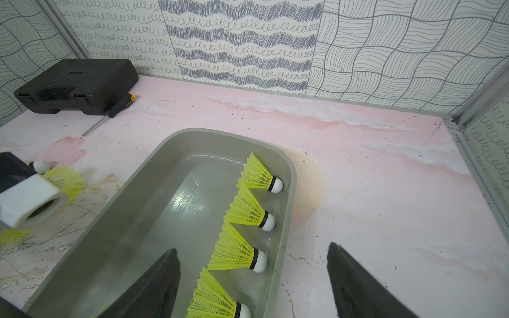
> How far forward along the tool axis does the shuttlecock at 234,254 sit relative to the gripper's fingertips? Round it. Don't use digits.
nine centimetres
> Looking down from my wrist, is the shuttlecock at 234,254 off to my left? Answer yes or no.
yes
